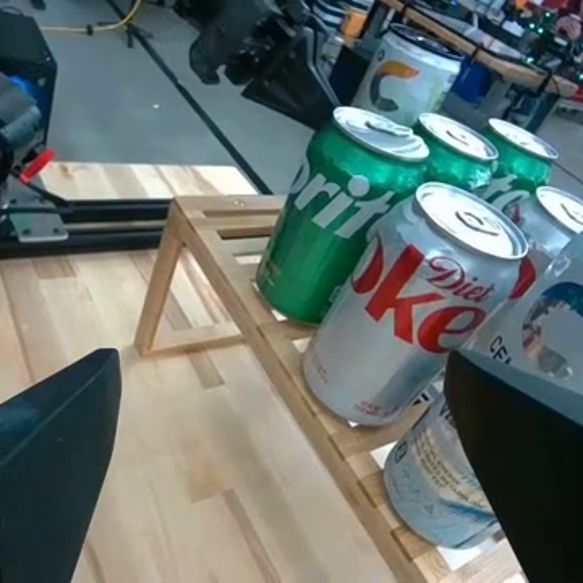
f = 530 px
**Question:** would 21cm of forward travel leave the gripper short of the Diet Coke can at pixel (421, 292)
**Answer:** no

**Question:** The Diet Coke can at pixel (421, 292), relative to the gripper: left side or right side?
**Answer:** right

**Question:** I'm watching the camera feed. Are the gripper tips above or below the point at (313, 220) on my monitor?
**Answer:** below

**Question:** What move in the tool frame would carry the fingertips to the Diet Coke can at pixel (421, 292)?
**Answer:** right by 6.3cm, down by 2.5cm and forward by 11.3cm

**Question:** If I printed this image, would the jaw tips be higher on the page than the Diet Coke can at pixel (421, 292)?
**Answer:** no

